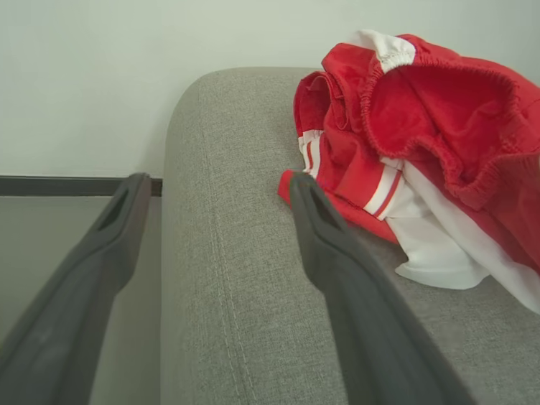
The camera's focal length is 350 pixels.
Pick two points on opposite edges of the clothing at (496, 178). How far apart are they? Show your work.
Physical span ≈ 12.8 cm
Endpoints: (460, 288), (529, 81)
Span in pixels = sqrt((529 - 460)^2 + (288 - 81)^2) = 218 px
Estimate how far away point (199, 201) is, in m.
0.311
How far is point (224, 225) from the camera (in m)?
0.275
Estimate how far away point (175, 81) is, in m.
0.588
